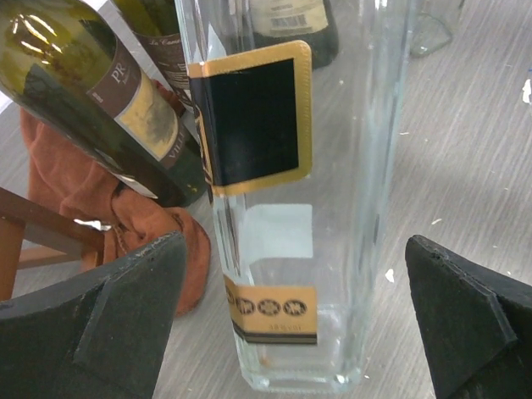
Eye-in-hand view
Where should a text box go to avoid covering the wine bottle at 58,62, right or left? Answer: right
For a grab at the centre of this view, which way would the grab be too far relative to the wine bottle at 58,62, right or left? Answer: right
